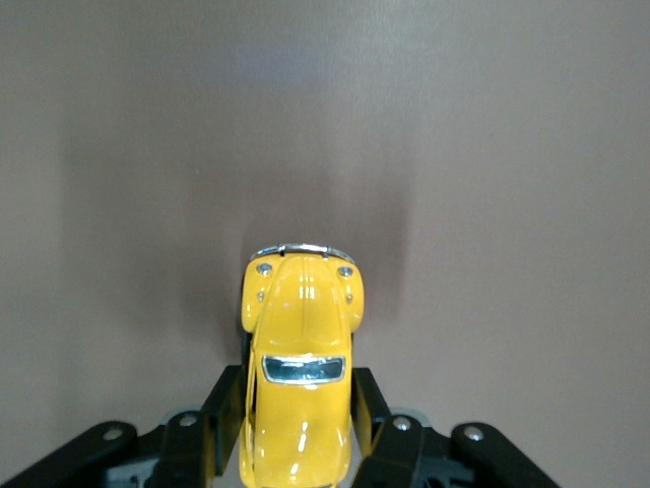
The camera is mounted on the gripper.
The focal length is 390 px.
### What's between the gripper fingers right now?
A yellow toy car

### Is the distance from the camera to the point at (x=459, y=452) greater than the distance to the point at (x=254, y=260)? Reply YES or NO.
NO

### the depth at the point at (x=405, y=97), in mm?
151 mm

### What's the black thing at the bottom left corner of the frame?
A gripper finger

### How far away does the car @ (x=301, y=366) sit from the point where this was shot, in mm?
137 mm

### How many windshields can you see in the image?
Just one

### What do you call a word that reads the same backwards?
A palindrome

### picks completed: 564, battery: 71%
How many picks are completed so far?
564 picks have been completed so far.

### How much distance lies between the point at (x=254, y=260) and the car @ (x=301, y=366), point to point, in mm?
42 mm

